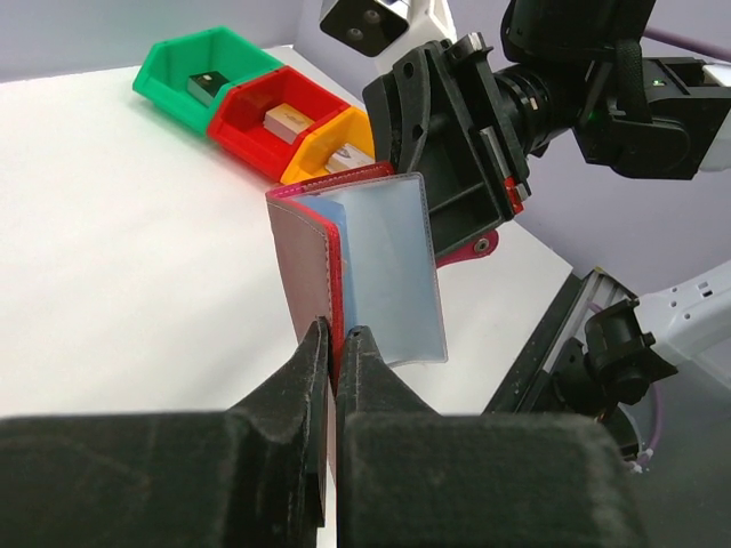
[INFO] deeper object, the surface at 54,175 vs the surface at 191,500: The surface at 54,175
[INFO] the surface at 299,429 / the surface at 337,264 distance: 7 centimeters
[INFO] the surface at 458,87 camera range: 23 centimeters
